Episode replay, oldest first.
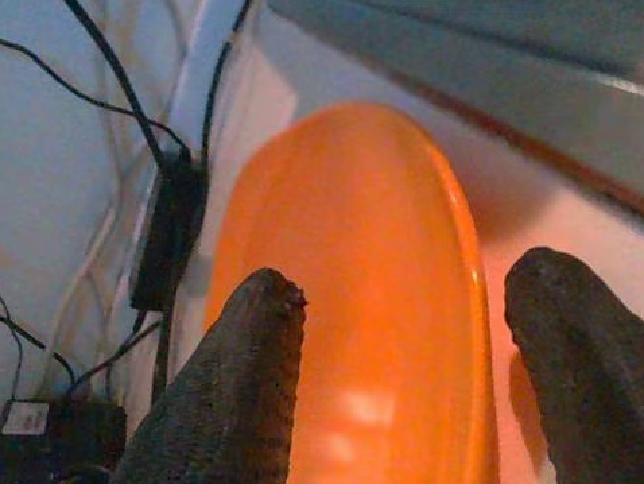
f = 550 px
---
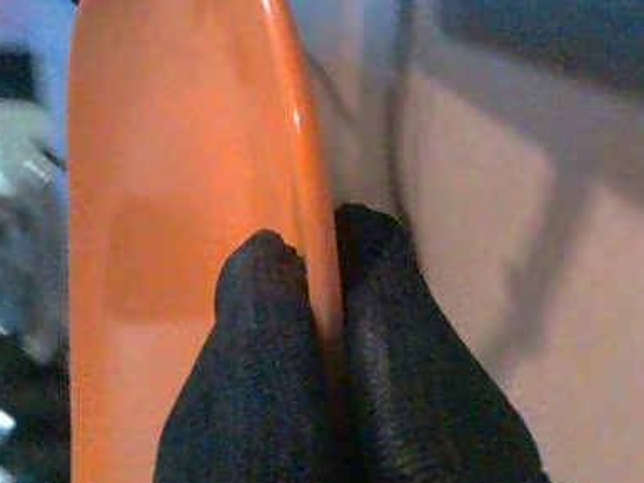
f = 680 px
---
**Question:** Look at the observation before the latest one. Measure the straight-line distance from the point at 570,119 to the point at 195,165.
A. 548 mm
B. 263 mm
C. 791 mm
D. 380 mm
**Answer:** D.

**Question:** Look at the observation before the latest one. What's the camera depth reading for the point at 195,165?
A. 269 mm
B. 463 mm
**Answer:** B.

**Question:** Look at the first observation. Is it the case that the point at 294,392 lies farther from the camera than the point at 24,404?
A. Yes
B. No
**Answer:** B.

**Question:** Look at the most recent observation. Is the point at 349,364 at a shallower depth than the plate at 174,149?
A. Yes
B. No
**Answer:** A.

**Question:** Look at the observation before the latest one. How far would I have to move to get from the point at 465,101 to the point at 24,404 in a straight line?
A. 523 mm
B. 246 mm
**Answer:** A.

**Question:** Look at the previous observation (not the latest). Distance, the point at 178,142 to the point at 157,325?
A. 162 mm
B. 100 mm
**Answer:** A.

